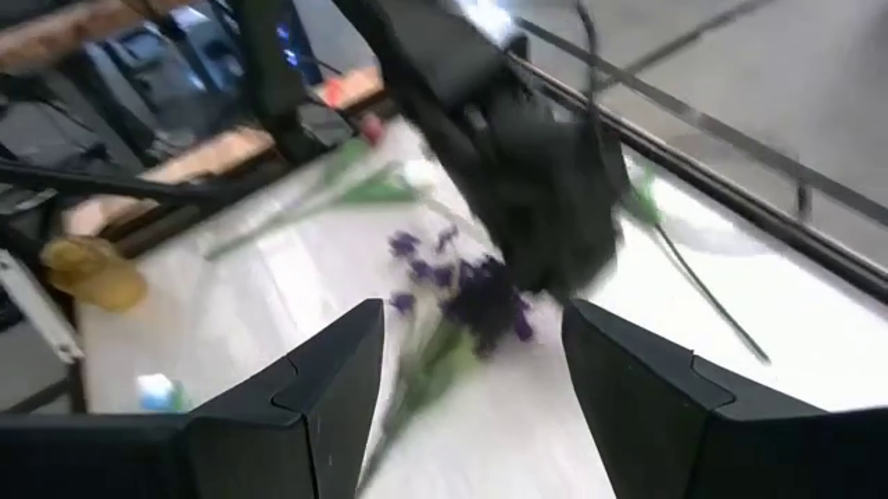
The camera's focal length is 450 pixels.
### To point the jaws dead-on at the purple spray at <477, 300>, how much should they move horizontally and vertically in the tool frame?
It's 28 millimeters right and 170 millimeters down.

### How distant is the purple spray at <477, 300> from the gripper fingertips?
The gap is 380 millimeters.

